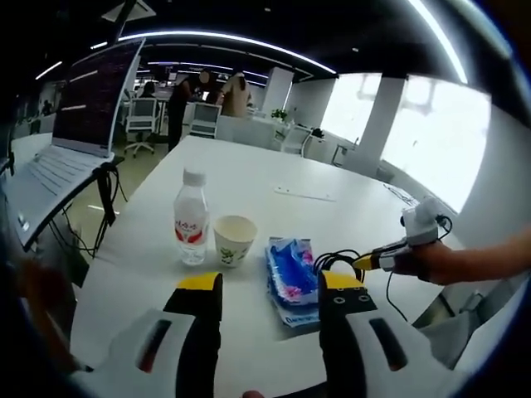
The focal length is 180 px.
the paper cup seen at 235,231 aperture needed	6.2 cm.
the paper cup seen at 235,231 real-world length	9.2 cm.
